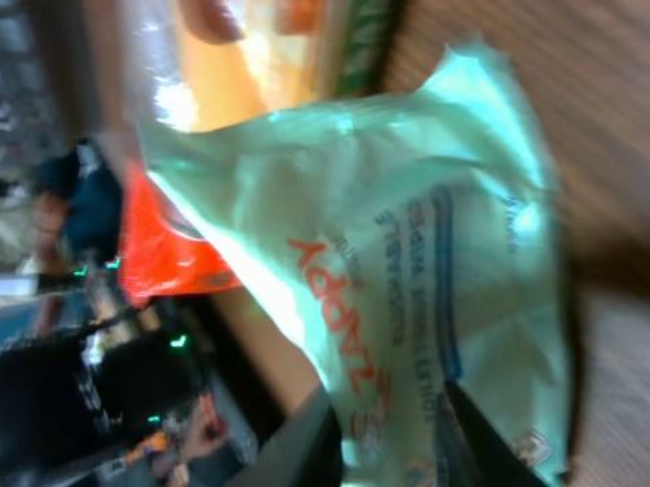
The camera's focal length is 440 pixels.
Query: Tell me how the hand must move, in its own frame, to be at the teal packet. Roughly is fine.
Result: left: 0 cm, up: 4 cm, forward: 1 cm
